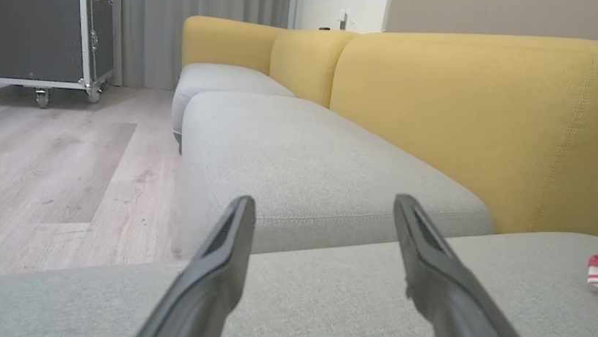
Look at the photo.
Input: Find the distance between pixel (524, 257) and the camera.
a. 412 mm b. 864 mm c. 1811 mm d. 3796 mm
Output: a.
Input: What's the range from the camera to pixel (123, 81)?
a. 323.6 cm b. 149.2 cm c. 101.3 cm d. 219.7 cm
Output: a.
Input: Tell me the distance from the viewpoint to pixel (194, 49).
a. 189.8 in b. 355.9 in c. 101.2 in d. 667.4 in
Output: c.
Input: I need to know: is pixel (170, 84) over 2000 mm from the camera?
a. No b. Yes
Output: b.
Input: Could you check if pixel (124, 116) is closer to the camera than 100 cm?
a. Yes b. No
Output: b.
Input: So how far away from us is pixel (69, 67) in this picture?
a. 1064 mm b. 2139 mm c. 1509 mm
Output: b.
